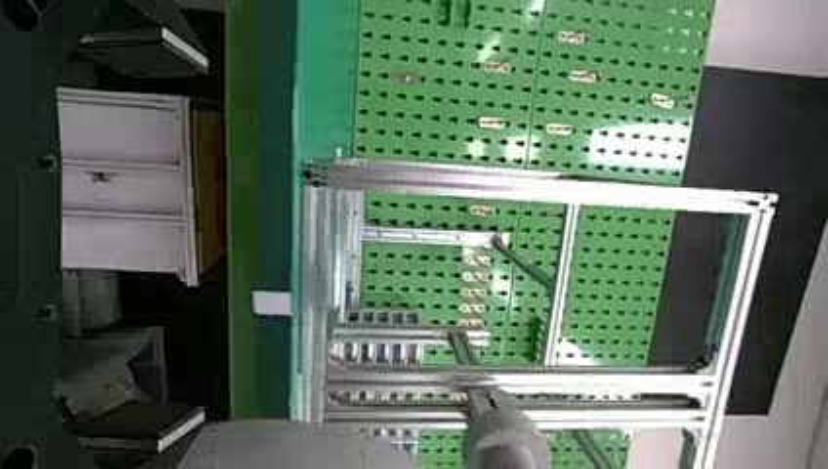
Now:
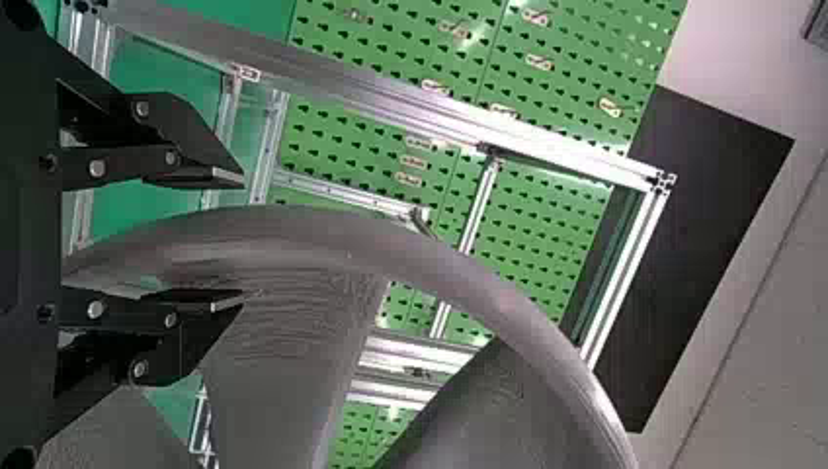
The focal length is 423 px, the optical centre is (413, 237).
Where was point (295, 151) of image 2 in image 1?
[378, 207]
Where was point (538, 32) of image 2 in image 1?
[576, 49]
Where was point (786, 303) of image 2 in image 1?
out of view
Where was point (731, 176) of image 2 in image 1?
[806, 135]
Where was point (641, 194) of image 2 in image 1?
[745, 216]
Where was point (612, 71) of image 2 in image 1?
[656, 66]
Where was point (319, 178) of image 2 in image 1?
[403, 227]
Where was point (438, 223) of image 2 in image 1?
[518, 244]
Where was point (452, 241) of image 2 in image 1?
[535, 257]
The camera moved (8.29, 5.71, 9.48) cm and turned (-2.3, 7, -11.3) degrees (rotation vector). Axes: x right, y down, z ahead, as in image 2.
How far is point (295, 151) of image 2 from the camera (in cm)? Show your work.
Same point in image 1: (378, 207)
Lens distortion: small
With the camera's turn undone = (378, 207) rotated by (2.3, -7, 11.3) degrees = (334, 178)
Shift in x = 334 - 295 = 39 px
Pixels from centre = 334 - 413 = -79 px
Depth = (focal length × move right - pixels from centre × move ahead) / shift = (423 × 8.29 - (-79) × 9.48) / 39 = (3506.67 - (-748.92)) / 39 = 4255.59 / 39 = 109.1 cm
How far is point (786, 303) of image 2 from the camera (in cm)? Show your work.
Same point in image 1: out of view, so can't triangulate
Estimated depth ≈ 152.1 cm
